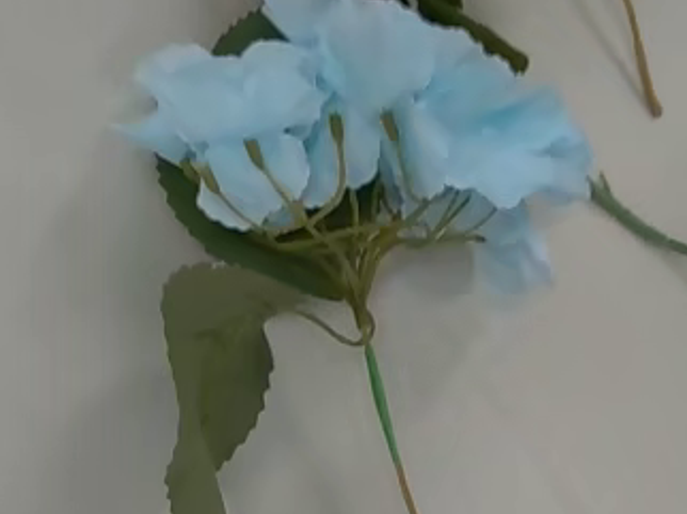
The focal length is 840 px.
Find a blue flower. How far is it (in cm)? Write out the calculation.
Location: (246, 135)
Endpoints: (151, 114), (304, 143)
Size in pixels = √((304 - 151)² + (143 - 114)²) = 156 px
Real size ≈ 4.7 cm
Distance from the camera = focal length · real size / size in pixels = 840 · 4.7 / 156 = 25.3 cm
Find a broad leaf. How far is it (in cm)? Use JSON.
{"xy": [220, 363], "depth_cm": 28.0}
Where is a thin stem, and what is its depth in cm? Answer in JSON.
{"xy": [370, 359], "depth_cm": 29.9}
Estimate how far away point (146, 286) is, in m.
0.284
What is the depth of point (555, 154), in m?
0.266
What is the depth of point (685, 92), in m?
0.417
